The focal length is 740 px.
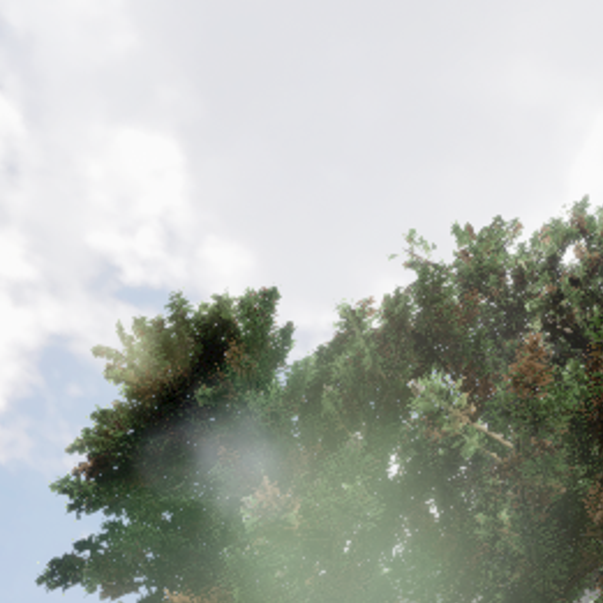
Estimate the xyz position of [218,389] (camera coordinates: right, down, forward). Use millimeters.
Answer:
(-613, 649, 5252)

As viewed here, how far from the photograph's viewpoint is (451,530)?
18.0 feet

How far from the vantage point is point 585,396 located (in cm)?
527

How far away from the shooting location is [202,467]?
6.25 metres

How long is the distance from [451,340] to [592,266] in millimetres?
9474

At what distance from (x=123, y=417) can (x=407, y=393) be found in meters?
2.44

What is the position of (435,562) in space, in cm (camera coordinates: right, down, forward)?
(94, 191, 539)

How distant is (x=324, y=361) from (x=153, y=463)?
1.73 meters

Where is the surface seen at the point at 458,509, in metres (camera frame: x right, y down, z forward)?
(1.12, 1.55, 5.55)

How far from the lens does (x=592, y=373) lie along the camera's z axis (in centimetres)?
555

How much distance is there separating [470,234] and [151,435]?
1247 cm

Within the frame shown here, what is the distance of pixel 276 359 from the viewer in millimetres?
5658

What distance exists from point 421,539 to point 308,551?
1856 mm

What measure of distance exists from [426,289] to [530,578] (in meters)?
1.97

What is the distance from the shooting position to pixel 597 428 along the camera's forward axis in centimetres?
529

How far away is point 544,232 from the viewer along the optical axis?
14.9m

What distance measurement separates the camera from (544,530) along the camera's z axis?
465 centimetres

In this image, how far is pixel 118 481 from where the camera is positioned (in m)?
6.39
